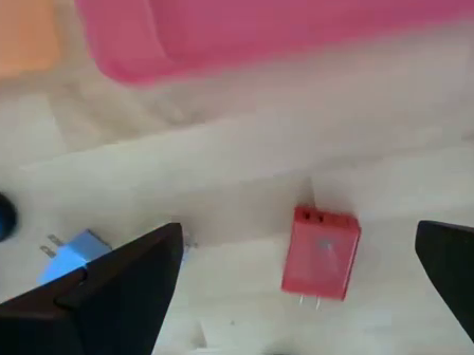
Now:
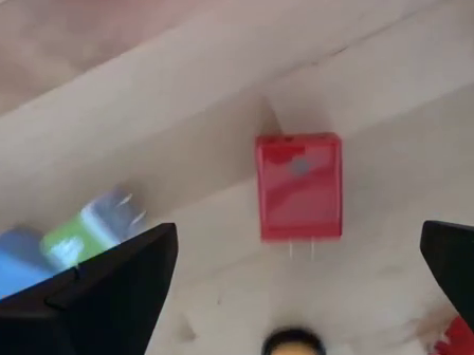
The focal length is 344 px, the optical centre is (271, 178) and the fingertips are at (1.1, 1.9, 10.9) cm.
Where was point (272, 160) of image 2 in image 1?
[304, 231]
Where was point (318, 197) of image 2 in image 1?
[332, 267]
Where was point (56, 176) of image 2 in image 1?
[132, 199]
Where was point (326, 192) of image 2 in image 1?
[339, 266]
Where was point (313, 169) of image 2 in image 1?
[334, 246]
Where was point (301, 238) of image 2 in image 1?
[311, 295]
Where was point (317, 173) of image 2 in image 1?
[336, 250]
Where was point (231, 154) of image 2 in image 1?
[271, 214]
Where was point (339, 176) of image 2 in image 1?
[352, 257]
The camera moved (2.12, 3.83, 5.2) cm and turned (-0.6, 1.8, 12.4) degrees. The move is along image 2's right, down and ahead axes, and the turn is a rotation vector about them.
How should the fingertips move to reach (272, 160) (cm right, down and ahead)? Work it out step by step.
In image 1: (304, 231)
Lens distortion: small
Corrected for the turn = (304, 231) rotated by (0.6, -1.8, -12.4) degrees = (303, 220)
Parallax in y = 220 − 160 = 60 px
Pixels from centre = 220 − 178 = 42 px
Depth = (focal length × move down − pixels from centre × move ahead) / parallax = (344 × 3.83 − 42 × 5.2) / 60 = (1317.52 − 218.4) / 60 = 1099.12 / 60 = 18.3 cm
Right of the camera = (x − centre x) × depth / focal length = (272 − 271) × 18.3 / 344 = 0.1 cm
Down from the camera = (y − centre y) × depth / focal length = (160 − 178) × 18.3 / 344 = -1.0 cm
Offset = (right, down, depth) − fingertips = (0.1, -1.0, 18.3) − (1.1, 1.9, 10.9) = (-1.0, -2.9, 7.4) cm
If I closed now, would that point be between the fingertips? no
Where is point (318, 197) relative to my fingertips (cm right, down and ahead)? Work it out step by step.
In image 1: (332, 267)
Lens distortion: small
Corrected for the turn = (332, 267) rotated by (0.6, -1.8, -12.4) degrees = (338, 249)
Parallax in y = 249 − 197 = 52 px
Pixels from centre = 249 − 178 = 71 px
Depth = (focal length × move down − pixels from centre × move ahead) / parallax = (344 × 3.83 − 71 × 5.2) / 52 = (1317.52 − 369.2) / 52 = 948.32 / 52 = 18.2 cm
Right of the camera = (x − centre x) × depth / focal length = (318 − 271) × 18.2 / 344 = 2.5 cm
Down from the camera = (y − centre y) × depth / focal length = (197 − 178) × 18.2 / 344 = 1.0 cm
Offset = (right, down, depth) − fingertips = (2.5, 1.0, 18.2) − (1.1, 1.9, 10.9) = (1.4, -0.9, 7.3) cm
If I closed now, would that point be between the fingertips? no
